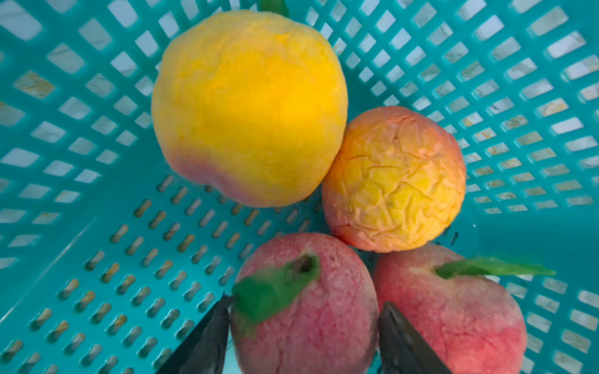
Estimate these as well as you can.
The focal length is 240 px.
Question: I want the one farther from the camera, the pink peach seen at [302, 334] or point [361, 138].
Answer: point [361, 138]

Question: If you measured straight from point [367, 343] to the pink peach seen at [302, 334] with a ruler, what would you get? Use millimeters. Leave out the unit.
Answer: 24

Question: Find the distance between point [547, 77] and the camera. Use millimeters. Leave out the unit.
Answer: 98

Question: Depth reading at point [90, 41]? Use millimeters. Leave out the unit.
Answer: 79

